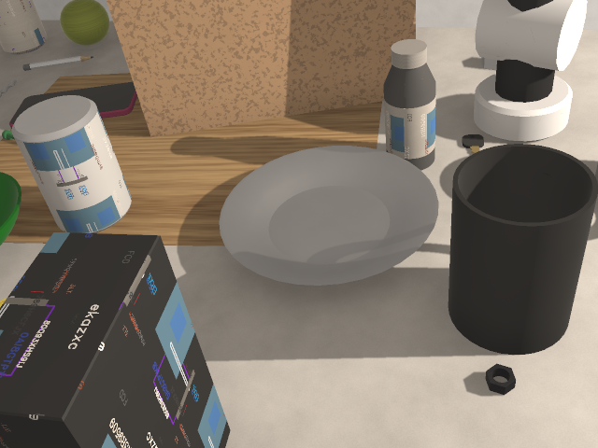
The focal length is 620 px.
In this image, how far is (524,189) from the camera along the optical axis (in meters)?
0.425

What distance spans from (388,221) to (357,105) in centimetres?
20.9

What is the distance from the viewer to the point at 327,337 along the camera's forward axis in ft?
1.480

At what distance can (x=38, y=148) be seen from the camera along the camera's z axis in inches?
20.23

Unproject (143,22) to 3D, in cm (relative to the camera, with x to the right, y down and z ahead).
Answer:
(-15.5, -20.0, 61.7)

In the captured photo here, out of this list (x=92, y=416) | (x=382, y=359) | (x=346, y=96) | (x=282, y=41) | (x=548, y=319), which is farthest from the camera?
(x=346, y=96)

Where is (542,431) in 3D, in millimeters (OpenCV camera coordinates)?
(145, 124, 376)

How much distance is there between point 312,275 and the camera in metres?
0.479

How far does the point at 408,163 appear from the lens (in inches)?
22.15

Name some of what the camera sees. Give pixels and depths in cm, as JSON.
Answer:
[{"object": "bottle", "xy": [410, 105], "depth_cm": 54.3}, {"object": "nut", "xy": [504, 373], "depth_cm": 40.5}, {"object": "key", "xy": [473, 142], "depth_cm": 60.8}, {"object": "can", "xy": [73, 163], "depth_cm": 52.8}]

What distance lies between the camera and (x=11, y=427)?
0.232 meters

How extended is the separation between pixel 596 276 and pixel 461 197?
16.0cm

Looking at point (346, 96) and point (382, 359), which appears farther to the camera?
point (346, 96)

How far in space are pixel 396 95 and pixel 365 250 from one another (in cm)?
14.0

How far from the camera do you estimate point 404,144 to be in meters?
0.571

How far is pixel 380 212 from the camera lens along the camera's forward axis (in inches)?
21.40

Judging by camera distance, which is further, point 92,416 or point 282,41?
point 282,41

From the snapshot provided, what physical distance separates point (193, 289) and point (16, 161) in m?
0.327
